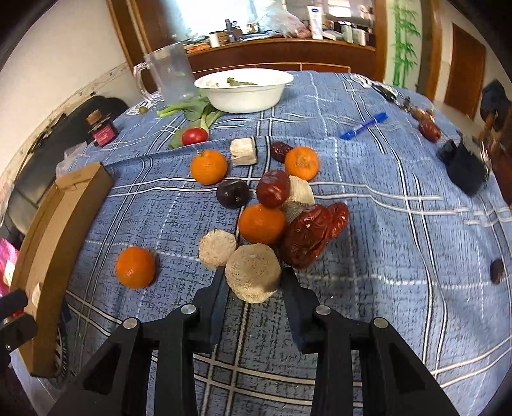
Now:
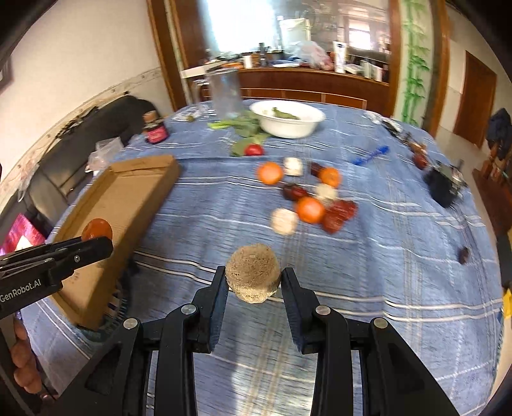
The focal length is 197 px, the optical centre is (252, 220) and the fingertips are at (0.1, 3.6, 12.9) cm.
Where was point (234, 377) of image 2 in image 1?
out of view
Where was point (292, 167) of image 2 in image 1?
[241, 153]
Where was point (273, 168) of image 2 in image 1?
[210, 159]
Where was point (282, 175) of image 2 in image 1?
[225, 168]
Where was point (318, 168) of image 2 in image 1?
[284, 150]
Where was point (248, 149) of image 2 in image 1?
[187, 136]
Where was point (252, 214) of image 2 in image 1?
[178, 238]
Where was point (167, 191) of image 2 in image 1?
[96, 208]
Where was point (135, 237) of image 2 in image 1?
[64, 273]
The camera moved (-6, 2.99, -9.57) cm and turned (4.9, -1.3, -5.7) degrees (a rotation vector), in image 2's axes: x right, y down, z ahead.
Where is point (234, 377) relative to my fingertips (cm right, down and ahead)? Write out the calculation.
In image 1: out of view, so can't triangulate
Depth by eye ≈ 13.2 cm
Right of the camera ≈ -1.6 cm
Down from the camera ≈ 13.8 cm
Offset = (right, down, depth) − fingertips = (-1.6, 13.8, 13.2) − (0.1, 3.6, 12.9) = (-1.7, 10.2, 0.3) cm
Between the fingers? no
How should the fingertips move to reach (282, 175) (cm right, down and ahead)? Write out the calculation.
In image 1: (225, 168)
Lens distortion: small
Without the rotation = (225, 168) rotated by (-4.9, 1.3, 5.7) degrees = (234, 184)
Shift in x = 234 − 282 = -48 px
Pixels from centre = 234 − 252 = -18 px
Depth = (focal length × move right − pixels from centre × move ahead) / shift = (197 × (-6) − (-18) × (-9.57)) / (-48) = (-1182 − 172.26) / (-48) = -1354.26 / (-48) = 28.2 cm
Right of the camera = (x − centre x) × depth / focal length = (282 − 252) × 28.2 / 197 = 4.3 cm
Down from the camera = (y − centre y) × depth / focal length = (175 − 220) × 28.2 / 197 = -6.4 cm
Offset = (right, down, depth) − fingertips = (4.3, -6.4, 28.2) − (0.1, 3.6, 12.9) = (4.2, -10.0, 15.3) cm
Between the fingers? no
